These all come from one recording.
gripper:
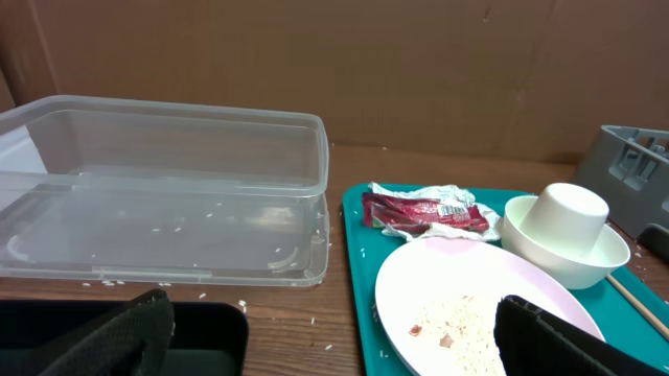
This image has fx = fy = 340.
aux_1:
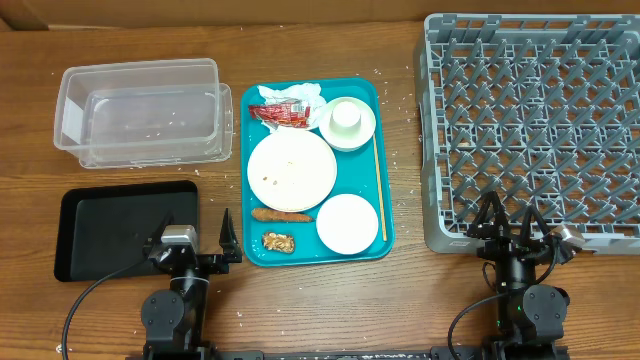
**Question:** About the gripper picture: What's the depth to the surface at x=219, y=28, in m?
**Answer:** ~0.523 m

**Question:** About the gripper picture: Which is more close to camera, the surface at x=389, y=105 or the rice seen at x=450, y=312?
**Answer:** the rice seen at x=450, y=312

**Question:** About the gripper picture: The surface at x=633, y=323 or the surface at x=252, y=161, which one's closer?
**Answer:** the surface at x=633, y=323

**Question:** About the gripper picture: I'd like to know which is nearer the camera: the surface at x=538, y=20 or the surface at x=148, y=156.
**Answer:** the surface at x=148, y=156

